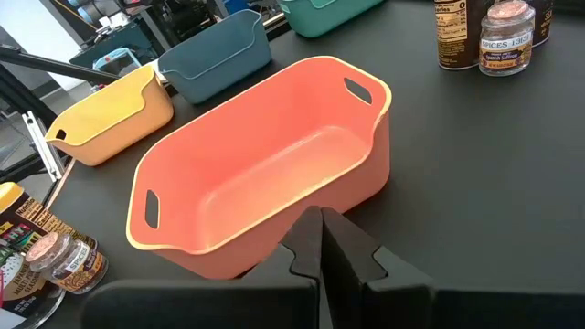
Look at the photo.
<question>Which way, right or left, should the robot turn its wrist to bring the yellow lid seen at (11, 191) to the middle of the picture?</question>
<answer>left</answer>
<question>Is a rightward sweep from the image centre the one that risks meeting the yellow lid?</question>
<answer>no</answer>
